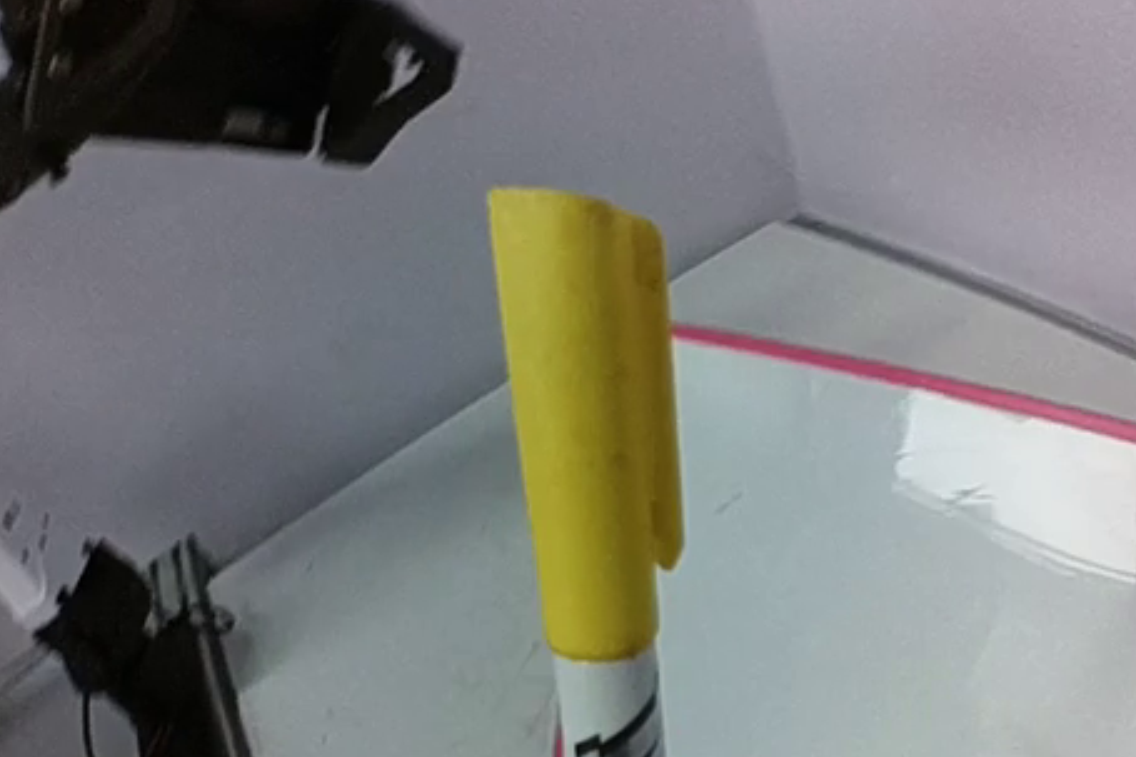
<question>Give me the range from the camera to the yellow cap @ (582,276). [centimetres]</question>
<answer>It's roughly 7.1 cm from the lens.</answer>
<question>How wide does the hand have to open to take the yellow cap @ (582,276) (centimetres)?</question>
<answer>It's about 1.4 cm across.</answer>
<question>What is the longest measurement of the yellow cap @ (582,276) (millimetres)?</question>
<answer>It measures roughly 41 mm.</answer>
